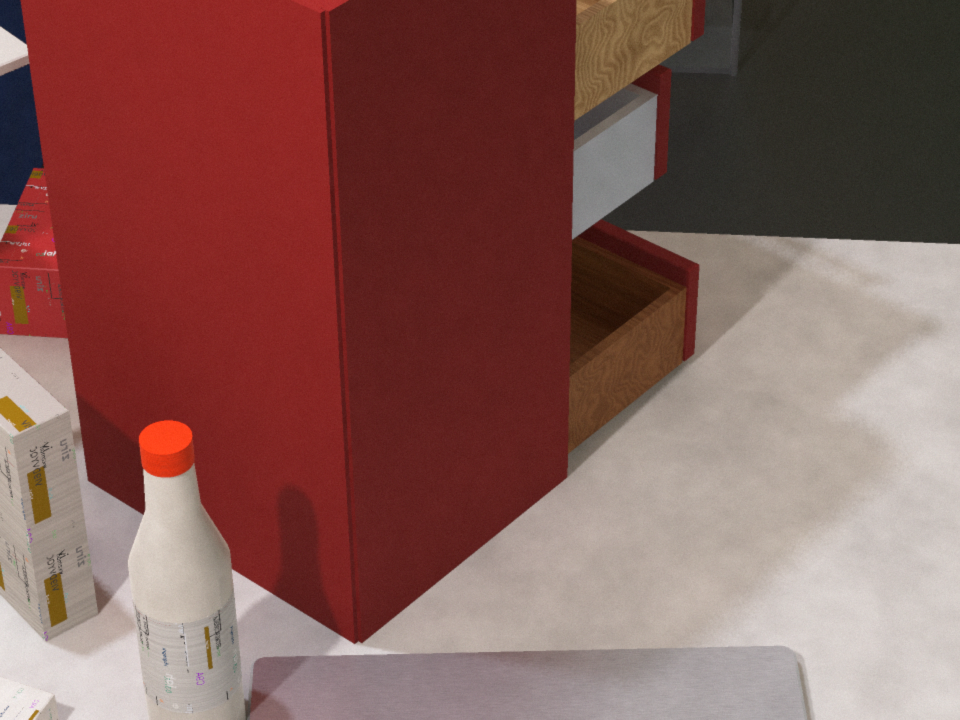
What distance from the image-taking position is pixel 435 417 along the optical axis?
154.1cm

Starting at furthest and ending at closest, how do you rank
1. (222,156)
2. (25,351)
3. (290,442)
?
1. (25,351)
2. (290,442)
3. (222,156)

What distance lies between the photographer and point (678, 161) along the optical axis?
10.347 feet

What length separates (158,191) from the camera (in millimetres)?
1477

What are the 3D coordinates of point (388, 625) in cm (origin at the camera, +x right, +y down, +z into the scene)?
(-5.9, 17.2, 159.5)

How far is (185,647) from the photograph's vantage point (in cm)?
144.6

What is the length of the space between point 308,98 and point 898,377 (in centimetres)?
62.5

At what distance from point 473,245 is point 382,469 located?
15.0 cm

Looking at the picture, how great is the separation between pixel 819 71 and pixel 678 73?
191 millimetres

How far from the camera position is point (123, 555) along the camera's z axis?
1650 millimetres

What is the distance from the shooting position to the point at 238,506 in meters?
1.59

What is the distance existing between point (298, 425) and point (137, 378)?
0.497ft

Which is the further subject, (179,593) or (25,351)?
(25,351)

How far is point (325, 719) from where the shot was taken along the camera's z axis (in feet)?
4.96

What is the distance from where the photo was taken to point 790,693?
1528mm

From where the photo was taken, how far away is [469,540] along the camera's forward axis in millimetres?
1637

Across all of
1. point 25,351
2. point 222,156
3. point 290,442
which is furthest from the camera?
point 25,351

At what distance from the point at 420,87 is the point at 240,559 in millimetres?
392

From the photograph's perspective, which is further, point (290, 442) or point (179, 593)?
point (290, 442)

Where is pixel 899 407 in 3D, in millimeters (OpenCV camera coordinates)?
(301, 34, 1767)

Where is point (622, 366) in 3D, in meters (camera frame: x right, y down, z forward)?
(0.100, 0.005, 1.730)

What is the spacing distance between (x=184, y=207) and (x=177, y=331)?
0.339 feet

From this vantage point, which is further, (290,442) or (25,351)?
(25,351)
